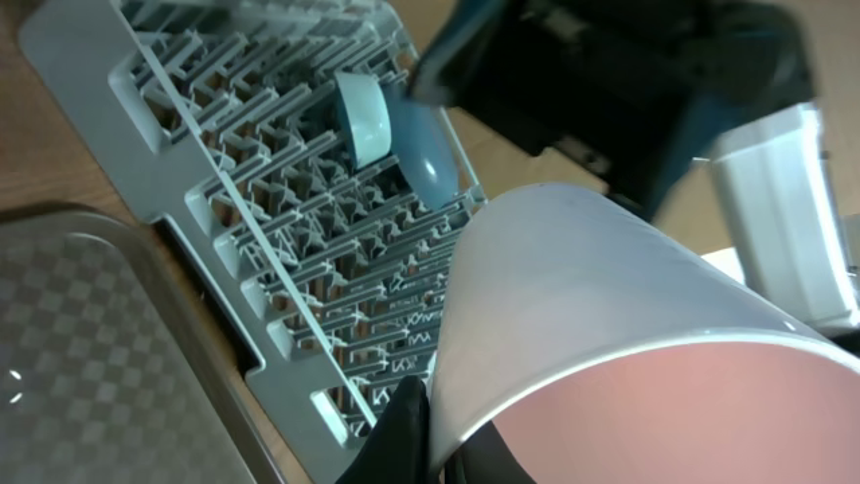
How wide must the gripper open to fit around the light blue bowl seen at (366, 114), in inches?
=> 2.3 inches.
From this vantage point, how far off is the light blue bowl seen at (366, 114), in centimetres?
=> 49.9 centimetres.
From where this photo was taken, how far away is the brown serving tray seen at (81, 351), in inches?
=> 11.4 inches.
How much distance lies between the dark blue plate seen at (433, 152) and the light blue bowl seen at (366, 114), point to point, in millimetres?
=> 127 millimetres.
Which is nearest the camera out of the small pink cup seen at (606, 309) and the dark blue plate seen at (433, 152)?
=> The small pink cup.
